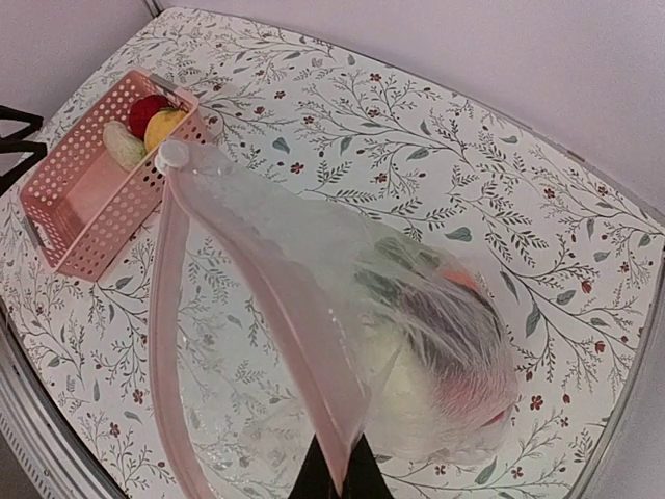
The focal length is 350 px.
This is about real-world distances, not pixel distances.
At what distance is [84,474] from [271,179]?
47.9 centimetres

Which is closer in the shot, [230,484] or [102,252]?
[230,484]

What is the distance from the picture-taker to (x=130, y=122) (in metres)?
0.448

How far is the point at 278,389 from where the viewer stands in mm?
351

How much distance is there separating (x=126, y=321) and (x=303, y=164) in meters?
0.308

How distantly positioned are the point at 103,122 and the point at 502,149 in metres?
0.605

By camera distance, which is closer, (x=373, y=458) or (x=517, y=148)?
(x=373, y=458)

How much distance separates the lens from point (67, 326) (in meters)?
0.400

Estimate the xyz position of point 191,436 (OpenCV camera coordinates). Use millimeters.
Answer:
(-163, 216, 344)

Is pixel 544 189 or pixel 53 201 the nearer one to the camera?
pixel 544 189

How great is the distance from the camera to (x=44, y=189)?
43.0 cm

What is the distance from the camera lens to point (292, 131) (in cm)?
46.5

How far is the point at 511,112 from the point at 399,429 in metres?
0.443

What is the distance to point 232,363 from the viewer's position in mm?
365

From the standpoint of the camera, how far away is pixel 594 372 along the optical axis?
31.1cm

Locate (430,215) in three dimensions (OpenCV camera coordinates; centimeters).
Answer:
(11.2, -3.7, 40.0)

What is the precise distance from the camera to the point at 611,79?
0.965 ft
